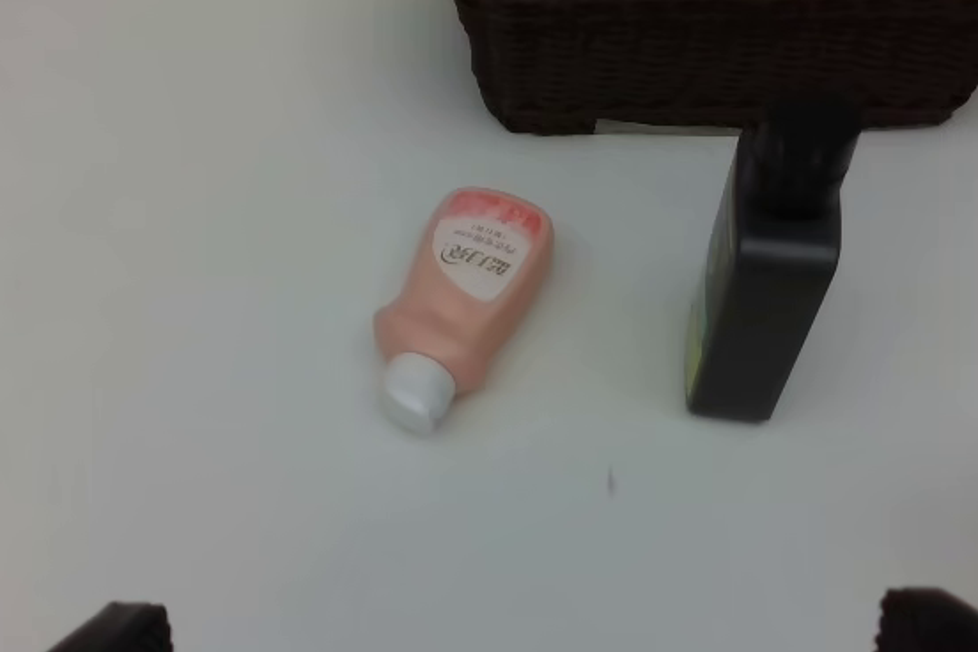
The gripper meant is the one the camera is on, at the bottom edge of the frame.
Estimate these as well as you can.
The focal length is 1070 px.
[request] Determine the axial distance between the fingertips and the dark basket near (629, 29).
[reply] The dark basket near (629, 29) lies ahead of the gripper tips, along the gripper axis, by 38.5 centimetres.
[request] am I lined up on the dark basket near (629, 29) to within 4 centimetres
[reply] No
